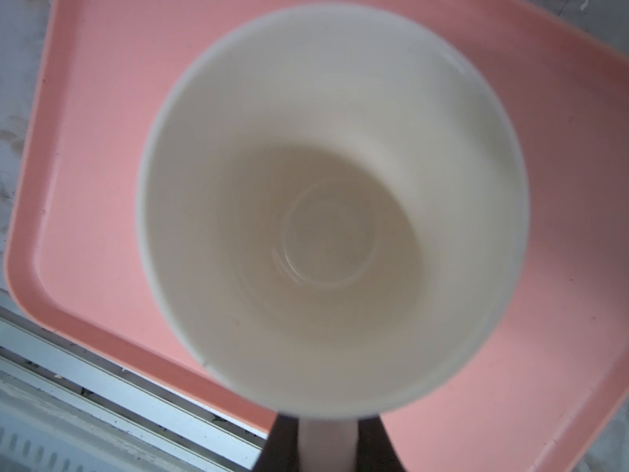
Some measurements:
real distance the spot at pixel (200, 24) to the spot at pixel (490, 442) (inches) = 12
farther from camera (the spot at pixel (200, 24) vs the spot at pixel (503, 411)) = spot at pixel (503, 411)
sensor-to-spot at pixel (121, 196) distance (inches) = 7
depth at the spot at pixel (490, 442) (inches) = 7
the spot at pixel (79, 98) z distance from camera (inches) = 6
depth at the spot at pixel (151, 78) (inches) = 6
